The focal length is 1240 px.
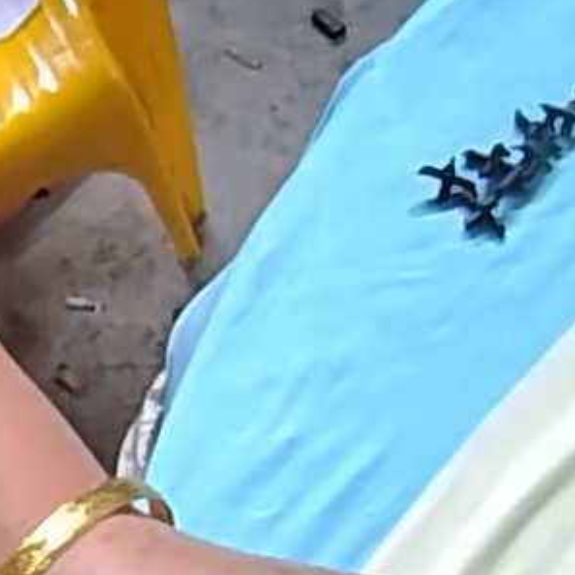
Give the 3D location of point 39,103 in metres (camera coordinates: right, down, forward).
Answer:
(-0.214, -0.160, 1.093)

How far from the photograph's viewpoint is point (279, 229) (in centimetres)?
55.4

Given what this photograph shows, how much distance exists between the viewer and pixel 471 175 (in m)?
0.553

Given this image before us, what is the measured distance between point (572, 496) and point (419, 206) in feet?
0.470

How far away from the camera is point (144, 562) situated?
0.253m

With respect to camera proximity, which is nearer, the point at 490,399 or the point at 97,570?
the point at 97,570

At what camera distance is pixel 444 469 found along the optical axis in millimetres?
506

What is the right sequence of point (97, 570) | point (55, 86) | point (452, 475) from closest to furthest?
point (97, 570) → point (452, 475) → point (55, 86)

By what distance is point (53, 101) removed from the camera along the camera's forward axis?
109.6 cm

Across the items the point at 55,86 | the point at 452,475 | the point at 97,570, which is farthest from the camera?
the point at 55,86

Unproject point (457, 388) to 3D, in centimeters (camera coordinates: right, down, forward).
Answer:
(7.2, 4.2, 52.0)

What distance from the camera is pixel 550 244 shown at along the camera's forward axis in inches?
21.33

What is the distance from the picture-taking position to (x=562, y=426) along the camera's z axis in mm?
509

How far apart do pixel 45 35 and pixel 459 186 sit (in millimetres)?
672

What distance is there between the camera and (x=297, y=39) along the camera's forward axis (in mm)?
1587

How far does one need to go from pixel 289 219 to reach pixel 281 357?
66 millimetres

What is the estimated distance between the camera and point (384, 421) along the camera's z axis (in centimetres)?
51.6

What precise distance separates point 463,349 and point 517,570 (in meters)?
0.095

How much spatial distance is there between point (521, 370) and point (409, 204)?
90 millimetres

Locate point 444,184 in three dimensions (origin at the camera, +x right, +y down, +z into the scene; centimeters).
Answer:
(7.0, -4.6, 55.2)

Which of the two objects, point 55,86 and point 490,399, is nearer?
point 490,399
